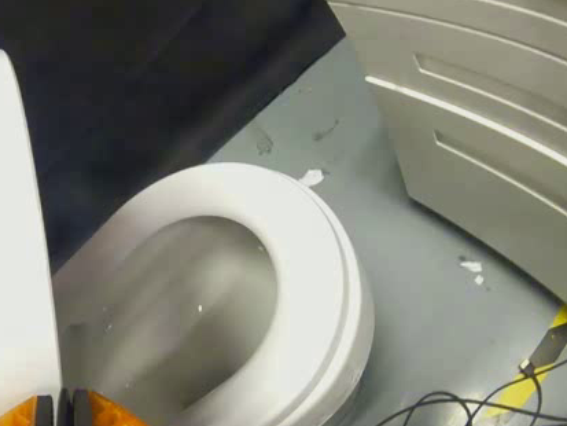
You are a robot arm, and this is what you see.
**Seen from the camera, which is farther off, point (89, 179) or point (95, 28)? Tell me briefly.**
Point (89, 179) is the farther one.

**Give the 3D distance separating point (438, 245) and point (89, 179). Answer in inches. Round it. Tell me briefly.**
They're about 32 inches apart.

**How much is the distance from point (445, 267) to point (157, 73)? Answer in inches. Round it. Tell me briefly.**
approx 30 inches

